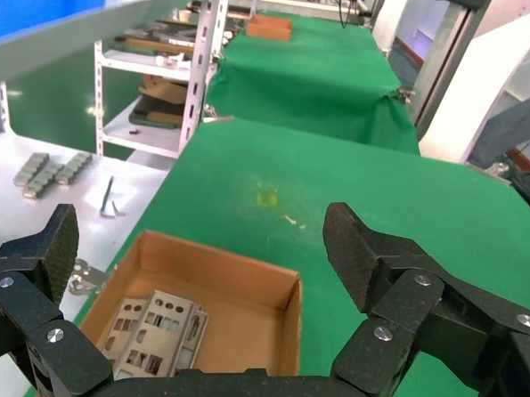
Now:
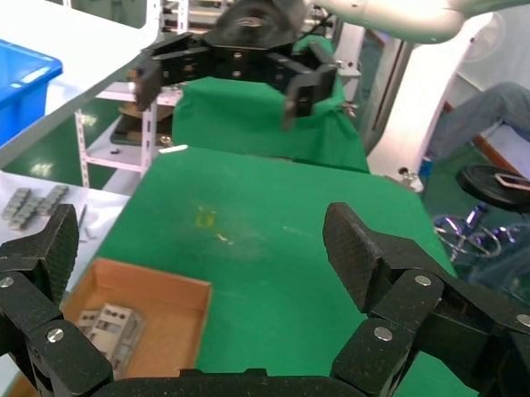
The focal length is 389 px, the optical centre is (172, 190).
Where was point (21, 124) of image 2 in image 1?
[76, 5]
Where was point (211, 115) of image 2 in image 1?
[249, 94]
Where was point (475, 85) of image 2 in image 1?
[515, 95]
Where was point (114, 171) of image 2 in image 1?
[133, 151]
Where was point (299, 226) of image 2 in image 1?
[381, 214]
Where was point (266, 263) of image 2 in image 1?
hidden
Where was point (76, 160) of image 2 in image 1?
[90, 140]
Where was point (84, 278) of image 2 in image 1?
[127, 255]
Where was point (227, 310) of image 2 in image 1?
[311, 310]
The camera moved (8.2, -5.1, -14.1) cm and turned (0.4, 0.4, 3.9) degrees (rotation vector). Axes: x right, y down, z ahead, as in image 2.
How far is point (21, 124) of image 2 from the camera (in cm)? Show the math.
Match in image 1: (76, 5)
Lens distortion: small
With the camera's turn undone = (76, 5) rotated by (-0.4, -0.4, -3.9) degrees = (61, 15)
Shift in y = 15 - 124 = -109 px
Pixels from centre = 15 - 190 = -175 px
Depth = (focal length * move down - pixels from centre * move ahead) / shift = (389 * (-5.1) - (-175) * (-14.1)) / (-109) = (-1983.9 - 2467.5) / (-109) = -4451.4 / (-109) = 40.8 cm
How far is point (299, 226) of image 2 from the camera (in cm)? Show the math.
Match in image 1: (381, 214)
Lens distortion: small
With the camera's turn undone = (381, 214) rotated by (-0.4, -0.4, -3.9) degrees = (379, 202)
Shift in x = 379 - 299 = 80 px
Pixels from centre = 379 - 172 = 207 px
Depth = (focal length * move right - pixels from centre * move ahead) / shift = (389 * 8.2 - 207 * (-14.1)) / 80 = (3189.8 - (-2918.7)) / 80 = 6108.5 / 80 = 76.4 cm
